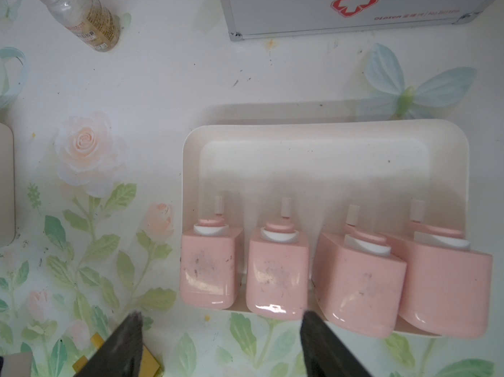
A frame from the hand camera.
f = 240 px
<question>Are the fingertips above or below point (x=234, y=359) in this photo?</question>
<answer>above</answer>
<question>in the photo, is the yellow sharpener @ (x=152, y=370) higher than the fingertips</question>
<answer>no</answer>
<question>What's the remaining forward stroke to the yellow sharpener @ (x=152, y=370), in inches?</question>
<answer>4.3 inches</answer>
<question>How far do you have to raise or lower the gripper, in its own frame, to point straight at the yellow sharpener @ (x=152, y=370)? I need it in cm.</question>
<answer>down 23.9 centimetres</answer>
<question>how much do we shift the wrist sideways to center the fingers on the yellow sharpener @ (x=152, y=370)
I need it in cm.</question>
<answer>left 8.7 centimetres</answer>
